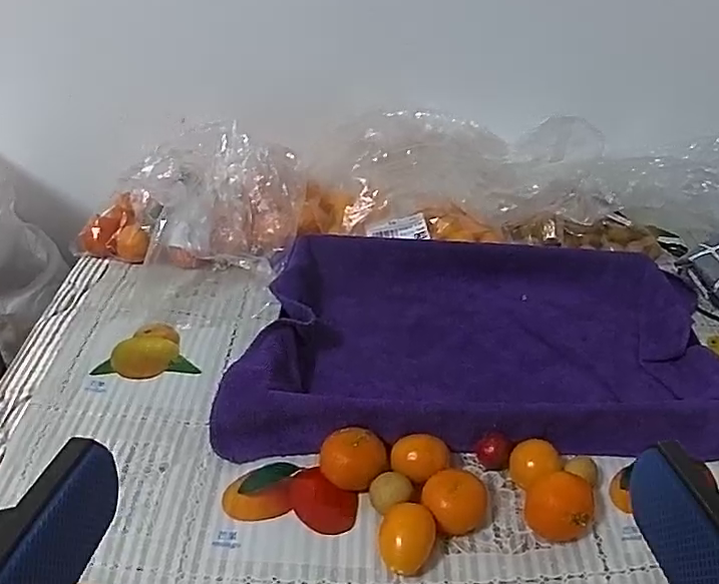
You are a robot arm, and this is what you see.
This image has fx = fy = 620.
Prompt: In this picture, how far from the camera is the point at (582, 218)?
(a) 58.1 centimetres (b) 108.1 centimetres (c) 31.2 centimetres
Response: a

Prompt: Kindly provide the distance between the point at (32, 427) and the point at (447, 254).
(a) 37.4 centimetres (b) 73.4 centimetres
Response: a

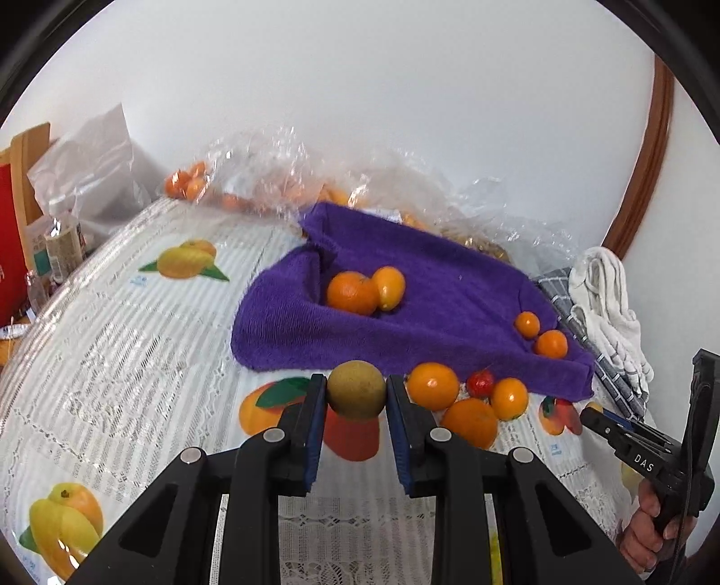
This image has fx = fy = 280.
Prompt: In this picture, how far from the camera is the point at (222, 467)?
(a) 6.5 centimetres (b) 11.7 centimetres
Response: a

Prompt: Kindly provide the distance between the point at (222, 467) and the point at (222, 177).
(a) 47.8 centimetres (b) 33.0 centimetres
Response: b

